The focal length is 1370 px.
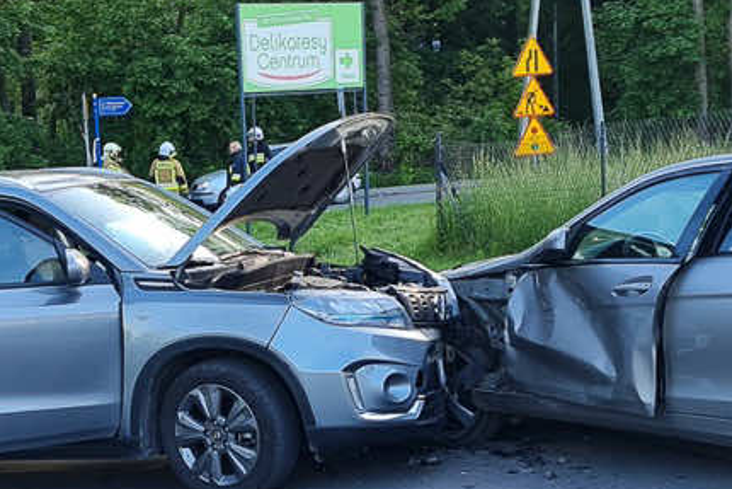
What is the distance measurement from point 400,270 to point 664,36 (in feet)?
110

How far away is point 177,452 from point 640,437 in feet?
8.81

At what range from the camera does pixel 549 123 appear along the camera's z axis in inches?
1789

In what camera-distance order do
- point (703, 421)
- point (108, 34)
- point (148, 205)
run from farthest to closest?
1. point (108, 34)
2. point (148, 205)
3. point (703, 421)

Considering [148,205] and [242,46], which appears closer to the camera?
[148,205]

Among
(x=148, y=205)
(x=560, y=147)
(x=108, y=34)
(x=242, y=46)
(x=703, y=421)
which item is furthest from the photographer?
(x=108, y=34)

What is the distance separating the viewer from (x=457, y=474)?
723 cm

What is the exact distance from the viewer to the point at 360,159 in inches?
324

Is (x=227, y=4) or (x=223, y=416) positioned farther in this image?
(x=227, y=4)

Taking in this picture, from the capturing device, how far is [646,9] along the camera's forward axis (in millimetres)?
40412

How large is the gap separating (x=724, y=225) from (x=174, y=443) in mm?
2871

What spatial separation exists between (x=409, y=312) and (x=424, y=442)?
1.00 m

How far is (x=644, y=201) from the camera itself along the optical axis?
700 centimetres

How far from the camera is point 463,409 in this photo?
7.73 meters

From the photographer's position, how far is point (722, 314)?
20.9 feet

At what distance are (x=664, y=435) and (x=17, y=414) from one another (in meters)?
3.18

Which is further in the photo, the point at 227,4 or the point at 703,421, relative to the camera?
the point at 227,4

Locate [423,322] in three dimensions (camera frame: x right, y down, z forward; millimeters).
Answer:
(305, 417, 7355)

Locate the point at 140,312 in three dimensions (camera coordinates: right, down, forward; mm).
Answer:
(-1105, 332, 6776)

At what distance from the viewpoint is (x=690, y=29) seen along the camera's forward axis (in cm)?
3869

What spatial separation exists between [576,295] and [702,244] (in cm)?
77

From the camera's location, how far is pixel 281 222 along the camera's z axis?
7956 millimetres

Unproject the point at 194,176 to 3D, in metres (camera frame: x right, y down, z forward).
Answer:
(-4.89, -1.95, 39.30)
